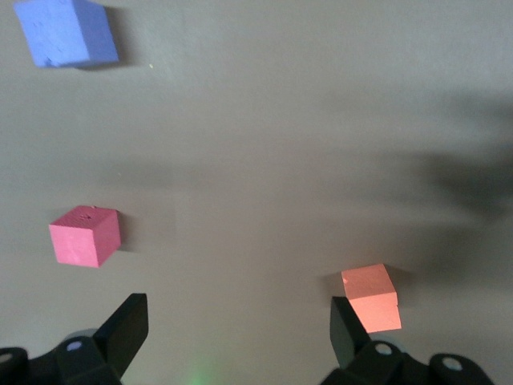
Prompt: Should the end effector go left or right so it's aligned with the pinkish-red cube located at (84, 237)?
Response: Should be left.

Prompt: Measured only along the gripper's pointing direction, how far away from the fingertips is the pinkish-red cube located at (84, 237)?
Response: 0.234 metres along the approach axis.

